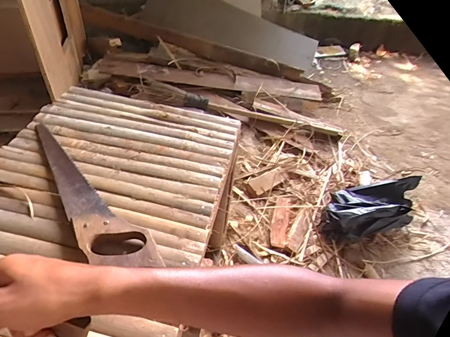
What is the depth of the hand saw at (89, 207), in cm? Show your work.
Edge pixels: (37, 136), (165, 266)
Physical size ≈ 29.4 cm
Size in the image = √((165 − 37)² + (266 − 136)²) = 182 px
Focal length ≈ 320 px
Distance from the camera = focal length × physical size ÷ size in the image = 320 × 29.4 ÷ 182 = 51.7 cm
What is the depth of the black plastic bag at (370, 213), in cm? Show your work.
Edge pixels: (320, 231), (421, 176)
Physical size ≈ 41.0 cm
Size in the image = √((421 − 320)² + (231 − 176)²) = 115 px
Distance from the camera = focal length × physical size ÷ size in the image = 320 × 41.0 ÷ 115 = 114.1 cm
